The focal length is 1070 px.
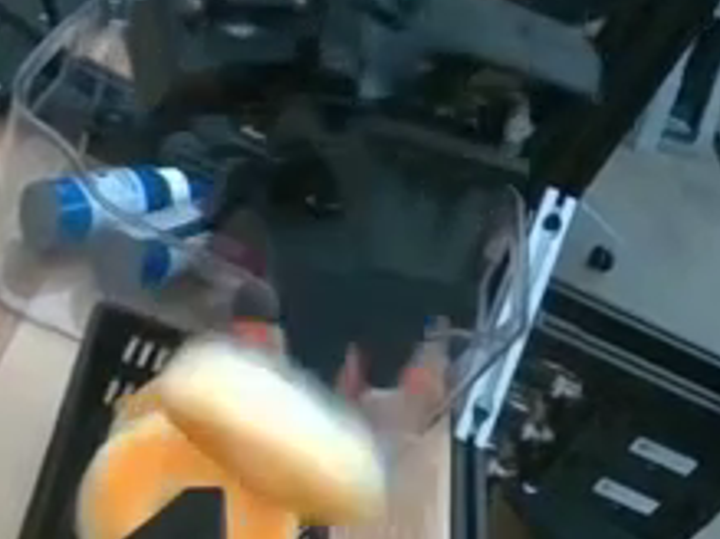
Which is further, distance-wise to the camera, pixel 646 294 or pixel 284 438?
pixel 646 294

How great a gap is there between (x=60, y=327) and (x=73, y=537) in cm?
15.8

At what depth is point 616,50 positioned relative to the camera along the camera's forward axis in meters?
0.59

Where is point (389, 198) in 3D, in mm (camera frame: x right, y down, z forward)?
(8, -21, 326)

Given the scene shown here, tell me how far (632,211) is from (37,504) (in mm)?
3147

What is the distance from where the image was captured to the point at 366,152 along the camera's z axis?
1.049ft

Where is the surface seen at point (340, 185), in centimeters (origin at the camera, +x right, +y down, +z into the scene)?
(-0.7, -2.5, 33.1)

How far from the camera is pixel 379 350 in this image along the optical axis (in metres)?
0.33

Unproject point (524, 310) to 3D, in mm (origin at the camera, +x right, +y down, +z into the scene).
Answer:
(87, 23, 583)

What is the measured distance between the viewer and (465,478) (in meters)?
0.56

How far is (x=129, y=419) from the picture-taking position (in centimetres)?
38.9

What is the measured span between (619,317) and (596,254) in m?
2.31

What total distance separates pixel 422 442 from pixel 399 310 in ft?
0.84

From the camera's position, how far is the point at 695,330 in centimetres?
291.0

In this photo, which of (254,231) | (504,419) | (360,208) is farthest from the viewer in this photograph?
(504,419)

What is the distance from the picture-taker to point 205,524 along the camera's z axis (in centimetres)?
9.2

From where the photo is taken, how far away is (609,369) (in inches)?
27.23

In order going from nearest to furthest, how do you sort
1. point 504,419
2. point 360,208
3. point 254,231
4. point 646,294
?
point 360,208
point 254,231
point 504,419
point 646,294

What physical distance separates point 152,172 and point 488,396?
22.0 centimetres

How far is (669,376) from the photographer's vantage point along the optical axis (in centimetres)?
71.1

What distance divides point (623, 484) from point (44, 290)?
1.363 ft

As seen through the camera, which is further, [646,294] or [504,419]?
[646,294]
